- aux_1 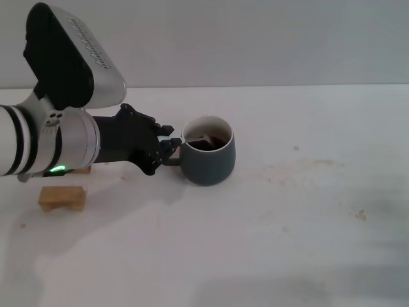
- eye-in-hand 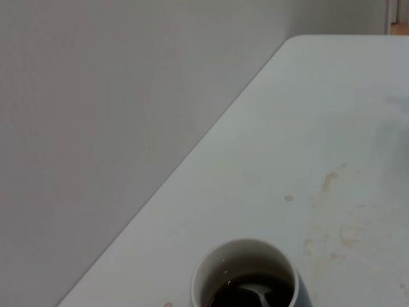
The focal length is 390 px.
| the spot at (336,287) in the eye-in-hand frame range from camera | 35.4 centimetres |
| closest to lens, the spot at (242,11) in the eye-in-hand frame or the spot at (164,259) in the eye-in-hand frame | the spot at (164,259) in the eye-in-hand frame |
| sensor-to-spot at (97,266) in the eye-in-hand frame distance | 44.3 centimetres |
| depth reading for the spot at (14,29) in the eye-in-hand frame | 31.4 centimetres |
